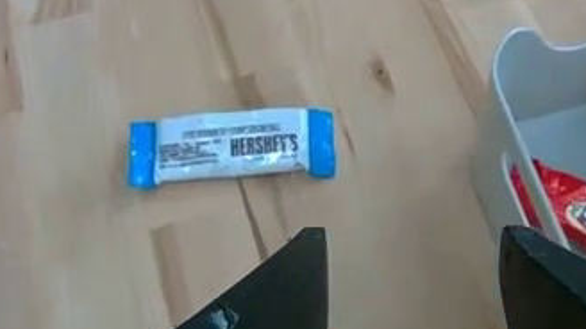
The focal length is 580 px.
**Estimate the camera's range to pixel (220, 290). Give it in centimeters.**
25.9 cm

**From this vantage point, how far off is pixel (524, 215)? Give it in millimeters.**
208 mm

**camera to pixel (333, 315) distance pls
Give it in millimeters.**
250 mm

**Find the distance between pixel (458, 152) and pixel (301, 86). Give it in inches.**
3.3 in

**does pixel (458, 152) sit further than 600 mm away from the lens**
no

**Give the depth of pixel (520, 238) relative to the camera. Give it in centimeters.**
9.5 cm

